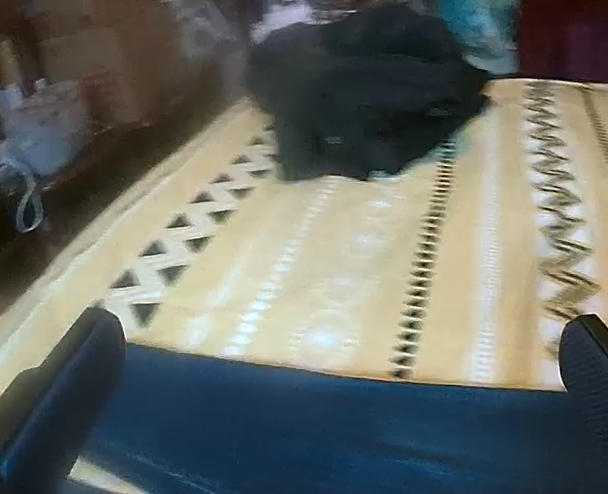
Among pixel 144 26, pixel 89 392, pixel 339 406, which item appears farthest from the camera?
pixel 144 26

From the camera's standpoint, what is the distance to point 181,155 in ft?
3.425

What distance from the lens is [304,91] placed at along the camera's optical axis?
0.873 m

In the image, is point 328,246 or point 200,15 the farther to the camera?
point 200,15

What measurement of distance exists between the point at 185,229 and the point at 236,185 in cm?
15.4

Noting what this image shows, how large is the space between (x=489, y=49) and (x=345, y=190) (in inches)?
34.48

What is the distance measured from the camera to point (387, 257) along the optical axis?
2.378 ft

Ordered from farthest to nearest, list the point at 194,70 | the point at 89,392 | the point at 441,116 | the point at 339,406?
the point at 194,70
the point at 441,116
the point at 339,406
the point at 89,392

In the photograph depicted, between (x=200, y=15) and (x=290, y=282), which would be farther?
(x=200, y=15)

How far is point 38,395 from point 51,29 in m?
1.863

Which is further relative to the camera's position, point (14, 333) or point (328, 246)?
point (328, 246)

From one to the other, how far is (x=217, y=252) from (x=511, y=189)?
0.495 metres

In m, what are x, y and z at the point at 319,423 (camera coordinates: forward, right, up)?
(0.499, 0.014, -0.177)

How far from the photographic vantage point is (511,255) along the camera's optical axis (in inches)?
26.99

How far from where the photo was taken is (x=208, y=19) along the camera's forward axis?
2.061 m

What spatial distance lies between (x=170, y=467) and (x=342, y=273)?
1.154 feet

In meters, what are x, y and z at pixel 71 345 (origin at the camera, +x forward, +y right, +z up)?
(0.093, -0.045, -0.020)

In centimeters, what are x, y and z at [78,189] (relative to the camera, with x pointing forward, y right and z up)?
(142.9, -67.1, 15.3)

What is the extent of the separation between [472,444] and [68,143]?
1.333 metres

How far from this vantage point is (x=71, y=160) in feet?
4.606

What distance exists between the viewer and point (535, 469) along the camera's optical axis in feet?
1.264

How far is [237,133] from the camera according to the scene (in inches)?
44.44

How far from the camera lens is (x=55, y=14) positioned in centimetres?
151.8
